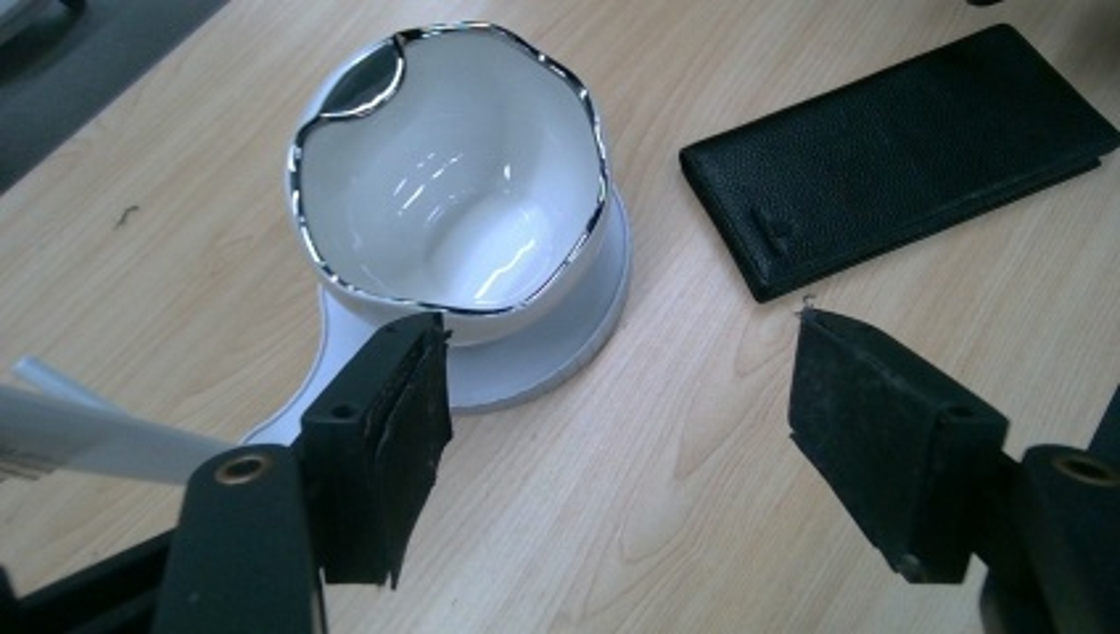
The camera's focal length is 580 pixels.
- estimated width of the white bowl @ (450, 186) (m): 0.119
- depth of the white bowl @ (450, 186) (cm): 29.9
